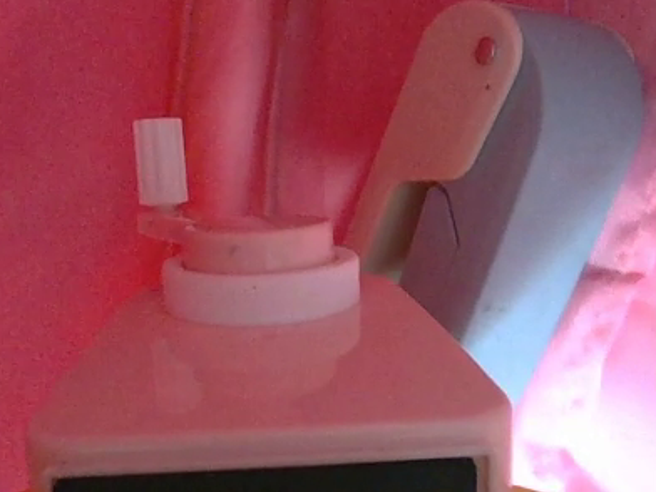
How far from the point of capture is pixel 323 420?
0.068 meters

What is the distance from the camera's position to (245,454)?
0.066m

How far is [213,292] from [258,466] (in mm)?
35

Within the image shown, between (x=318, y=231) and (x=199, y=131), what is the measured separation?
7.4 centimetres

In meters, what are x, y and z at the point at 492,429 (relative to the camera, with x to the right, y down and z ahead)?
(0.017, 0.019, 0.070)

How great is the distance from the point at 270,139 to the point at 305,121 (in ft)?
0.033

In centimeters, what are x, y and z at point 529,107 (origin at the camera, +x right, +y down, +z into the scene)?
(3.7, -2.6, 12.7)

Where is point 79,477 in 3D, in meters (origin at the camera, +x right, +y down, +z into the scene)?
(-0.025, 0.024, 0.064)

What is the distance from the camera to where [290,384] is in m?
0.077

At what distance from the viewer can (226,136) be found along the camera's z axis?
0.538ft

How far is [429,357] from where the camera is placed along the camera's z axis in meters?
0.086

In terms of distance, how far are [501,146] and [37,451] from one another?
99 millimetres

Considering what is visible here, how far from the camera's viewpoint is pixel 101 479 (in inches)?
2.53

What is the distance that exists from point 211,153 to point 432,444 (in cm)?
11.3

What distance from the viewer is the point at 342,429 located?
0.067m

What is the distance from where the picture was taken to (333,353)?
86mm

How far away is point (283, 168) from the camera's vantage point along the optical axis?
0.557ft

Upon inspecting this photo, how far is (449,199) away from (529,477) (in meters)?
0.075
